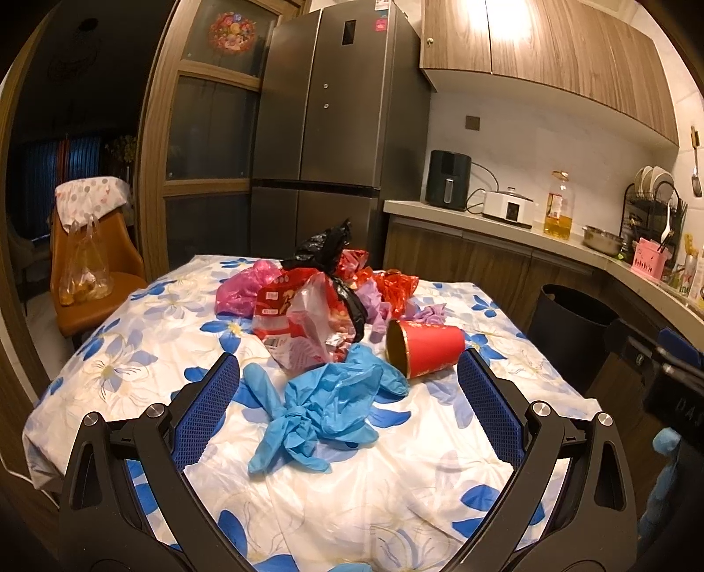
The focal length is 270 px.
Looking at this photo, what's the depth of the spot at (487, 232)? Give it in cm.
About 91.2 cm.
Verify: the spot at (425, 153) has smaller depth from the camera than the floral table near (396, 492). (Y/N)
N
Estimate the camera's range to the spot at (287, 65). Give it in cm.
98.2 cm.
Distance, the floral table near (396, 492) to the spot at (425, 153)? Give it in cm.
Around 162.0 cm, point to point.
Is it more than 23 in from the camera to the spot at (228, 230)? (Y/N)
Y
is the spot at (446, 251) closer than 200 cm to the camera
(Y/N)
Y
